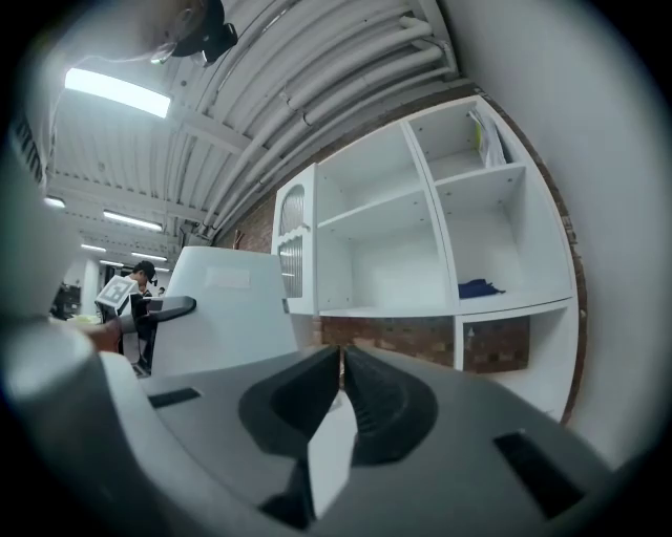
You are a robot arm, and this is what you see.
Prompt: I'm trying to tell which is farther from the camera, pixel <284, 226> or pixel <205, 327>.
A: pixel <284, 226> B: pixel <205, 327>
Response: A: pixel <284, 226>

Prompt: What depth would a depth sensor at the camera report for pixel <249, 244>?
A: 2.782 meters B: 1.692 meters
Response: B: 1.692 meters

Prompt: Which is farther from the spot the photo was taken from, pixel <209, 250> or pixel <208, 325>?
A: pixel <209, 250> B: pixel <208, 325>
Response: A: pixel <209, 250>

